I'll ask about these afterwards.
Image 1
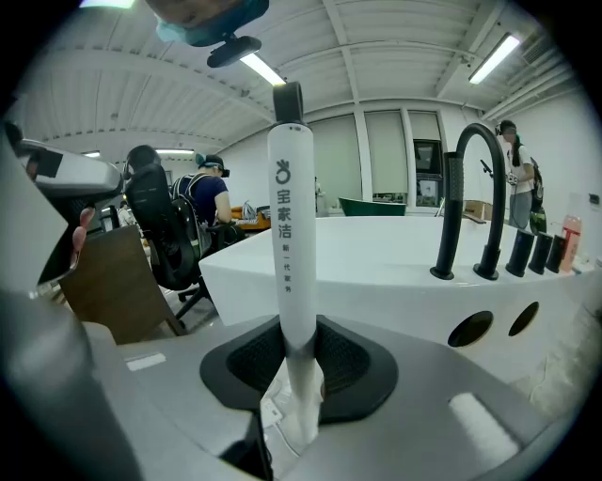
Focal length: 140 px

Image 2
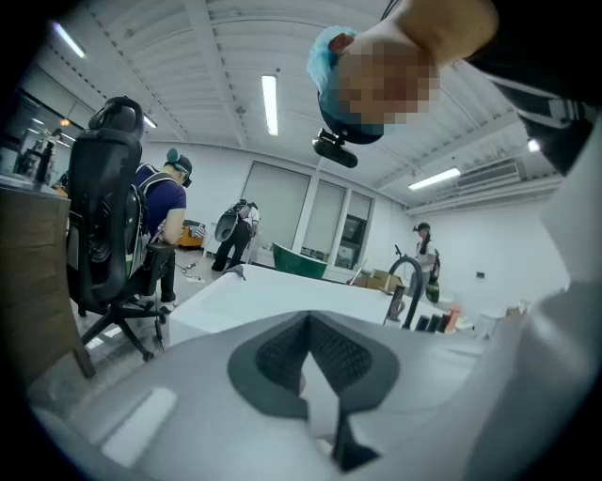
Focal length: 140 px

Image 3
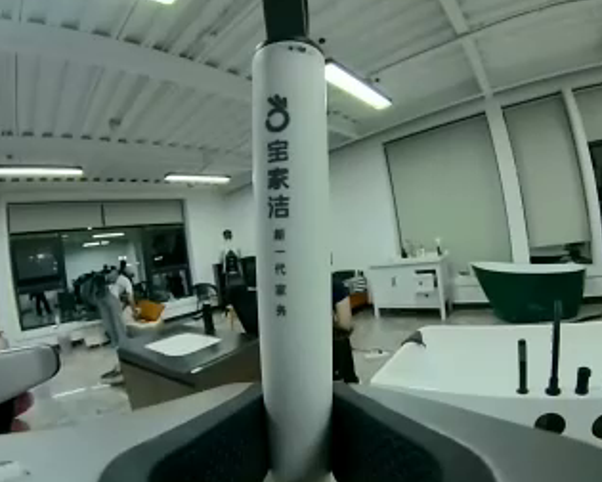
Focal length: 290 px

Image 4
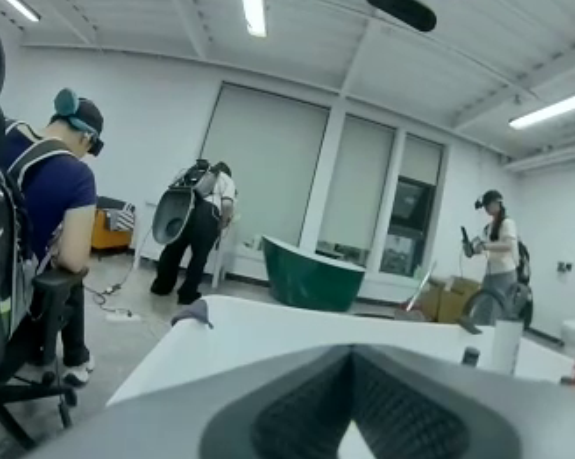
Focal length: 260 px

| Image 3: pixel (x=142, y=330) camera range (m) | 4.11 |
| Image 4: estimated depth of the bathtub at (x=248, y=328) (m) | 0.93 |
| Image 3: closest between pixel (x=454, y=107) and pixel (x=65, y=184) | pixel (x=454, y=107) |
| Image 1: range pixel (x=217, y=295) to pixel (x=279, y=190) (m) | 0.44 |
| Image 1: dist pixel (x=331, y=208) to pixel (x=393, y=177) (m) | 1.47 |
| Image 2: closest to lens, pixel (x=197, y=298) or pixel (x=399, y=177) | pixel (x=197, y=298) |
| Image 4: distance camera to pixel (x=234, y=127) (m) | 3.28 |
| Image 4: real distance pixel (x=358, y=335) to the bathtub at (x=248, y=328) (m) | 0.42 |
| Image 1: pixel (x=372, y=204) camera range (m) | 2.09 |
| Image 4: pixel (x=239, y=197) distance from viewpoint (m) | 3.31 |
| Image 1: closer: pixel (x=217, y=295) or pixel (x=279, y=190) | pixel (x=279, y=190) |
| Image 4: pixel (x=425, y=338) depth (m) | 1.00 |
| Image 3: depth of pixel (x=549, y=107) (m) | 2.61 |
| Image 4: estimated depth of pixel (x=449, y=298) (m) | 2.50 |
